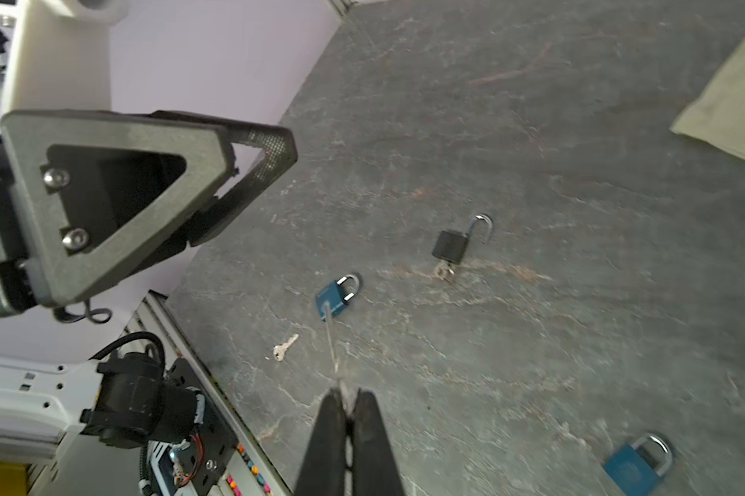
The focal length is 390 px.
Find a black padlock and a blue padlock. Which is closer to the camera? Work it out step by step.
Black padlock: at (450, 247), depth ≈ 43.4 cm
Blue padlock: at (637, 476), depth ≈ 26.2 cm
Compare the depths: 26.2 < 43.4
Closer to the camera: blue padlock
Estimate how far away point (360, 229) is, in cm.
53.5
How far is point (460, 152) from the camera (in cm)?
49.8
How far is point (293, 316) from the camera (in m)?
0.531
